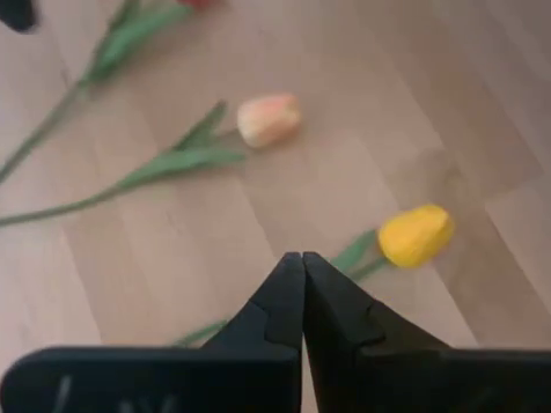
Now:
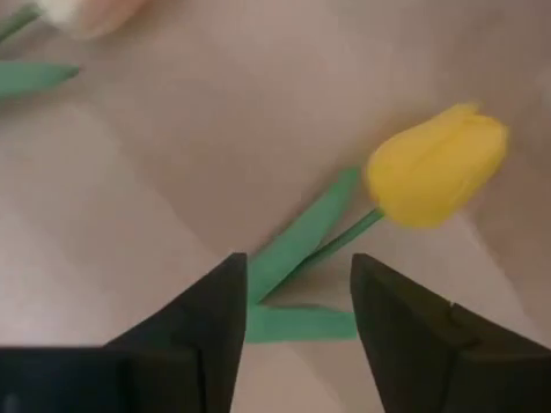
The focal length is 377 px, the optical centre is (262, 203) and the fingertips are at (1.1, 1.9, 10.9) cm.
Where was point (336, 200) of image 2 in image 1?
[357, 249]
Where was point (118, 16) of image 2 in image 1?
[272, 138]
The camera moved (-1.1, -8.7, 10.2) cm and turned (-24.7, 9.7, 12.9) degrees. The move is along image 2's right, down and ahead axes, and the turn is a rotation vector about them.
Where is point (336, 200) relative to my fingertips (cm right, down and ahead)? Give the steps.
In image 1: (357, 249)
Lens distortion: small
Corrected for the turn = (357, 249) rotated by (24.7, -9.7, -12.9) degrees = (283, 68)
Disparity in y = 68 - 200 = -132 px
Pixels from centre = 68 - 203 = -135 px
Depth = (focal length · move down - pixels from centre · move ahead) / disparity = (377 · (-8.7) - (-135) · 10.2) / (-132) = (-3279.9 - (-1377)) / (-132) = -1902.9 / (-132) = 14.4 cm
Right of the camera = (x - centre x) · depth / focal length = (336 - 262) · 14.4 / 377 = 2.8 cm
Down from the camera = (y - centre y) · depth / focal length = (200 - 203) · 14.4 / 377 = -0.1 cm
Offset = (right, down, depth) - fingertips = (2.8, -0.1, 14.4) - (1.1, 1.9, 10.9) = (1.7, -2.0, 3.5) cm
Between the fingers? no
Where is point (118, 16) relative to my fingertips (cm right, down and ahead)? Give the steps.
In image 1: (272, 138)
Lens distortion: too large to triangulate
Depth ≈ 11.9 cm
Right of the camera = (x - centre x) · depth / focal length = (118 - 262) · 11.9 / 377 = -4.5 cm
Down from the camera = (y - centre y) · depth / focal length = (16 - 203) · 11.9 / 377 = -5.9 cm
Offset = (right, down, depth) - fingertips = (-4.5, -5.9, 11.9) - (1.1, 1.9, 10.9) = (-5.6, -7.8, 1.0) cm
Between the fingers? no
